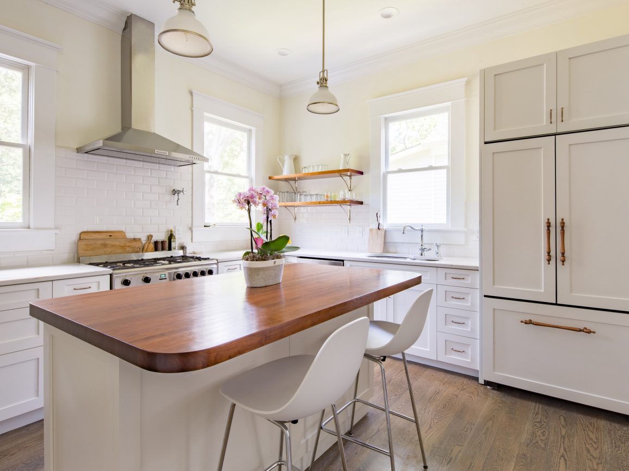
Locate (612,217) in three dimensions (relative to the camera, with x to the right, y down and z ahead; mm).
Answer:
(1975, -119, 2226)

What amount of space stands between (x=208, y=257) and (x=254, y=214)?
1.48m

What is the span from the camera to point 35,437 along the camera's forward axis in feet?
7.35

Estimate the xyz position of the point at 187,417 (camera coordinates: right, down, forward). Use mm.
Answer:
(-453, 655, 1268)

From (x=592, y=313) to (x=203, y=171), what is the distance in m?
3.89

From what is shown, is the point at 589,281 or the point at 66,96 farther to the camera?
the point at 66,96

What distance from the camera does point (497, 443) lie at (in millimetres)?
2028

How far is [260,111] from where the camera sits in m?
4.85

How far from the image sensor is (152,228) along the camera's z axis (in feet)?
12.0

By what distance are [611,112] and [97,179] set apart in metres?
4.08

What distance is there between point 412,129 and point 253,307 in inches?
131

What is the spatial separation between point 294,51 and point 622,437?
4435 millimetres

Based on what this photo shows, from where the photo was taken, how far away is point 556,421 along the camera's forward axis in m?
2.24

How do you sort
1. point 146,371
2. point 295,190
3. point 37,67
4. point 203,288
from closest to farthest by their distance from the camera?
point 146,371 < point 203,288 < point 37,67 < point 295,190

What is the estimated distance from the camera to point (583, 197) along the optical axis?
2319mm

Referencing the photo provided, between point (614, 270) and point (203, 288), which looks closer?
point (203, 288)

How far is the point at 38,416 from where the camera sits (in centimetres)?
244

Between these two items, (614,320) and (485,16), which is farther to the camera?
(485,16)

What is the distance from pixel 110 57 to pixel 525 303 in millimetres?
4173

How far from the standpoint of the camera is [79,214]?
3141 mm

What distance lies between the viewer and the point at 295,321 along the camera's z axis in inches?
45.6

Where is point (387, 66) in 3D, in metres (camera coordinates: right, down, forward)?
(0.87, -2.01, 4.10)

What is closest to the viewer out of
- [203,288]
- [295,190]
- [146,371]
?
[146,371]
